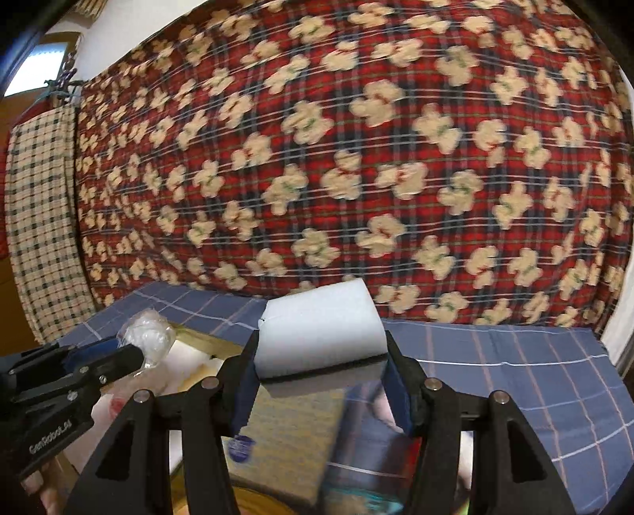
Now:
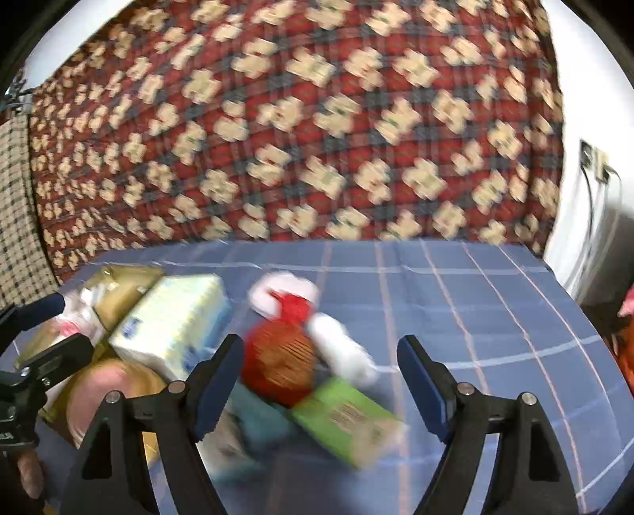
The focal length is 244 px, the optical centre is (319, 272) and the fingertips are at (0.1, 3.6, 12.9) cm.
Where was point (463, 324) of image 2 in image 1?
[552, 422]
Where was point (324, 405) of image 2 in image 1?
out of view
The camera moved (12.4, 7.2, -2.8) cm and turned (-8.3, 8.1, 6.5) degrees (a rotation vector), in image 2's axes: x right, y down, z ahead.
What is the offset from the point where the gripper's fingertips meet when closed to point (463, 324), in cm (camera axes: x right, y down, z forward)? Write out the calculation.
Match in image 1: (552, 422)
Lens distortion: too large to triangulate
Depth by eye: about 24.8 cm
Right of the camera: about 17.0 cm
Down from the camera: about 6.1 cm
Offset = (right, down, depth) - fingertips = (17.0, 6.1, 24.8) - (0.1, 3.6, 12.9) = (16.9, 2.5, 11.9) cm
Between the fingers? no
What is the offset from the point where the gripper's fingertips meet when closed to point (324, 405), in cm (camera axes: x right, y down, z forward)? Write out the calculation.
Match in image 1: out of view, so can't triangulate
Depth by eye: about 15.8 cm
Right of the camera: about 0.3 cm
Down from the camera: about 9.6 cm
Offset = (right, down, depth) - fingertips = (0.3, 9.6, 15.8) - (0.1, 3.6, 12.9) = (0.2, 6.0, 2.9) cm
Between the fingers? no
